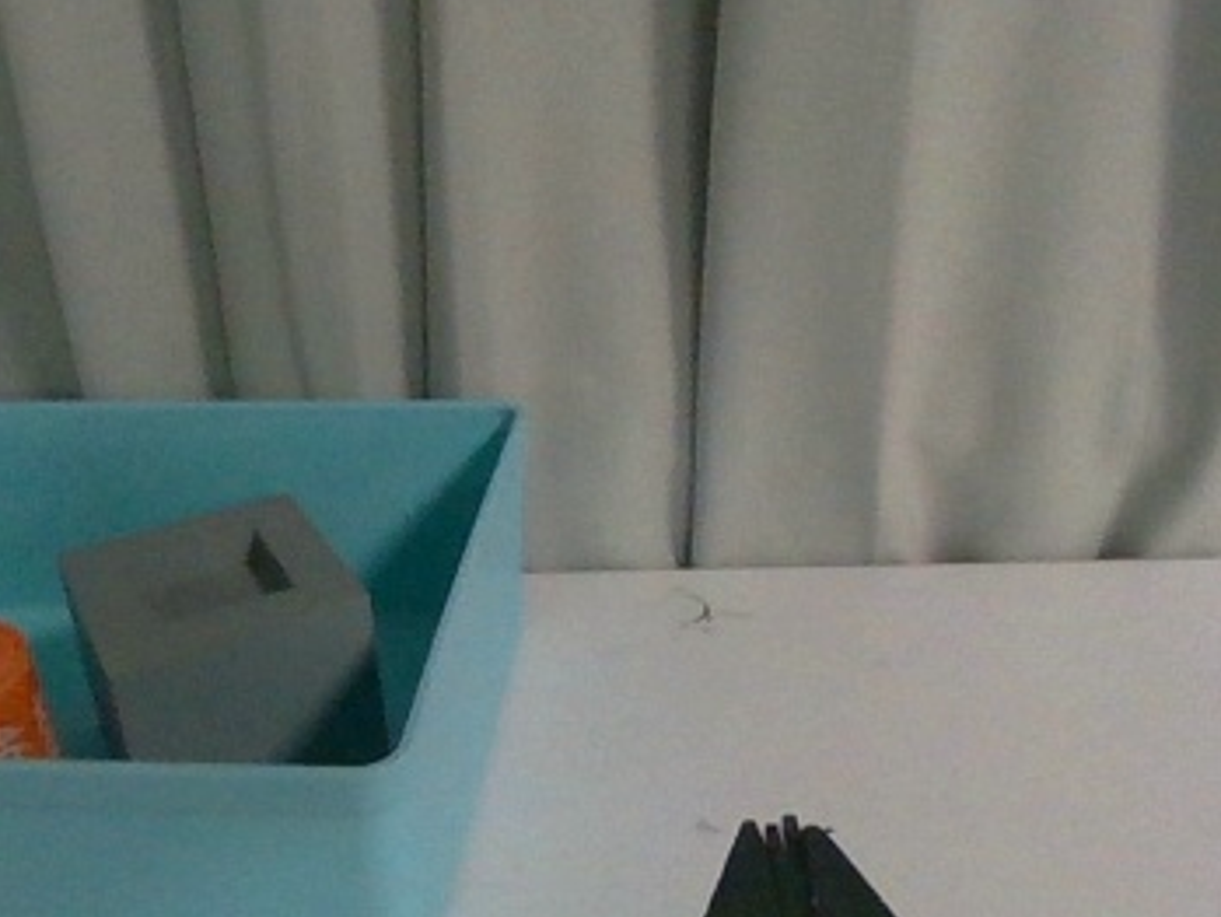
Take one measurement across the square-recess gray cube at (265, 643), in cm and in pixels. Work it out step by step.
Real size: about 9.4 cm
Opposite edges: (96, 688), (374, 615)
Apparent size = sqrt((374 - 96)^2 + (688 - 615)^2) = 287 px
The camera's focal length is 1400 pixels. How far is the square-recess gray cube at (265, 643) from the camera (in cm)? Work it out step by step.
Depth = focal length * real size / apparent size = 1400 * 9.4 / 287 = 45.9 cm
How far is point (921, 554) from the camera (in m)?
0.664
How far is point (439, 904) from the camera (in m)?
0.444
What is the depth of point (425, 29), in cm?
51.4
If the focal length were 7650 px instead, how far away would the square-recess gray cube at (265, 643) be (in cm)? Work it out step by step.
Depth = focal length * real size / apparent size = 7650 * 9.4 / 287 = 250.6 cm
